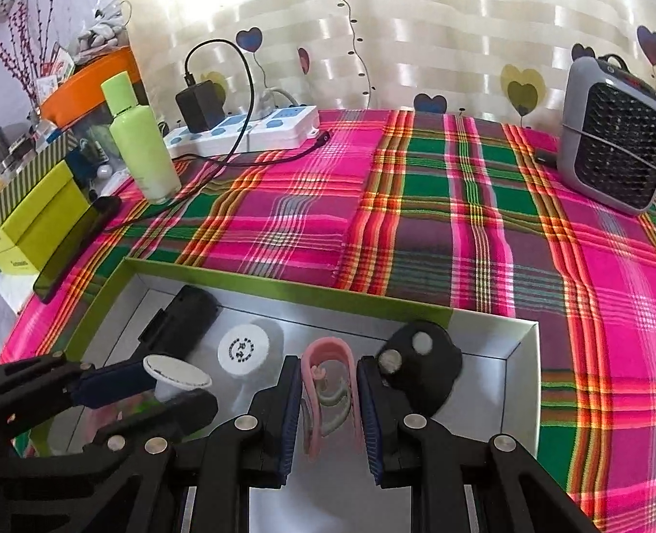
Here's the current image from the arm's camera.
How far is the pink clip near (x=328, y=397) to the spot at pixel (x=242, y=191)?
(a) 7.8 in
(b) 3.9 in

a

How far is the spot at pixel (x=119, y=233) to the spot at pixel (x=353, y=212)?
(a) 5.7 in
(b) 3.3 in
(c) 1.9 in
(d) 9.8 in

d

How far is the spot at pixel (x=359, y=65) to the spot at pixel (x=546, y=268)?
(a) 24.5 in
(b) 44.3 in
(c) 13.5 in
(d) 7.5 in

c

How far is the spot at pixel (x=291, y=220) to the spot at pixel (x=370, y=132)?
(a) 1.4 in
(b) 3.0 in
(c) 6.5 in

c

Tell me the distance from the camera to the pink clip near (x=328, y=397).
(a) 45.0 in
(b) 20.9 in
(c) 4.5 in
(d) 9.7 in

c

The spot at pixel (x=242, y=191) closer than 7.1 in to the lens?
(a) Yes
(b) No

b

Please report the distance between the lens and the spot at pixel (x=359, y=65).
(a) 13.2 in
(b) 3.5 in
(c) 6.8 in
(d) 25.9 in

a

